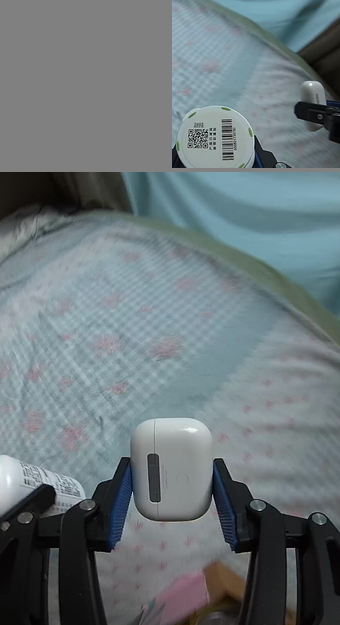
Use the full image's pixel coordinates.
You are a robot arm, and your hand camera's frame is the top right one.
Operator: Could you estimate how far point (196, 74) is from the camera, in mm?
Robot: 367
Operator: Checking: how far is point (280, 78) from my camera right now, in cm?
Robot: 55.6
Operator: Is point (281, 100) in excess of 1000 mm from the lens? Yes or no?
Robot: no
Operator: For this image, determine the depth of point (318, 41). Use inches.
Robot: 25.4
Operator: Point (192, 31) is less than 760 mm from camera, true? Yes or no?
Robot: yes
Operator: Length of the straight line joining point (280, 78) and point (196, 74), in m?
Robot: 0.313
